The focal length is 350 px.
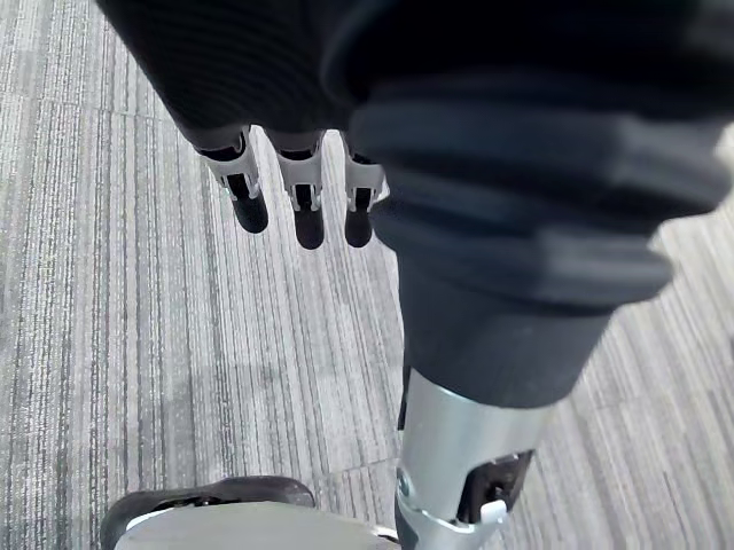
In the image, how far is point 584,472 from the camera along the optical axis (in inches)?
22.55

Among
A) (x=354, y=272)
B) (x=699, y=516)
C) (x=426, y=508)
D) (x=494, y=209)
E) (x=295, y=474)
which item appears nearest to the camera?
(x=494, y=209)

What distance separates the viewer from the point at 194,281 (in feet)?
1.302

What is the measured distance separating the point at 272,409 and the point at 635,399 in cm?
72.2

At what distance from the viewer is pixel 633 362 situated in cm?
73.6

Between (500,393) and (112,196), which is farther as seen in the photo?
(112,196)

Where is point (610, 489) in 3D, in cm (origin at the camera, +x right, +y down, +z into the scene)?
(40.2, 34.7, 59.0)

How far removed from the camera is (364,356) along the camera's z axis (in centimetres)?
45.2

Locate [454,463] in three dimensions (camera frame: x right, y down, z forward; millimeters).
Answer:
(16, 36, 70)

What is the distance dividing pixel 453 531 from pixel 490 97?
0.085m

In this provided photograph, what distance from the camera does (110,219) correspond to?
0.383 metres

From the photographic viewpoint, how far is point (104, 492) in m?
0.308

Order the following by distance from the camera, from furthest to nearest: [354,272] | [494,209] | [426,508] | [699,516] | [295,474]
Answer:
[699,516] → [354,272] → [295,474] → [426,508] → [494,209]

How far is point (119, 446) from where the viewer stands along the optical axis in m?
0.322

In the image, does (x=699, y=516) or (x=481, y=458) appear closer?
(x=481, y=458)

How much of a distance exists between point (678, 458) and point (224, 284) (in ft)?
3.050

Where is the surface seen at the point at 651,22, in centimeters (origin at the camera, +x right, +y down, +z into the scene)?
(2.7, -2.6, 3.3)

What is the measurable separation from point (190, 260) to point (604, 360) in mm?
754

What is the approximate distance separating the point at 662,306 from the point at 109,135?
3.805 feet

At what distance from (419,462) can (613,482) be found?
72.5 centimetres

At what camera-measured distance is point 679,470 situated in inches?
27.56

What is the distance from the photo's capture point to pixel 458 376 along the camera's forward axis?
6.1cm

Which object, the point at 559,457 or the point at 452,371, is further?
the point at 559,457
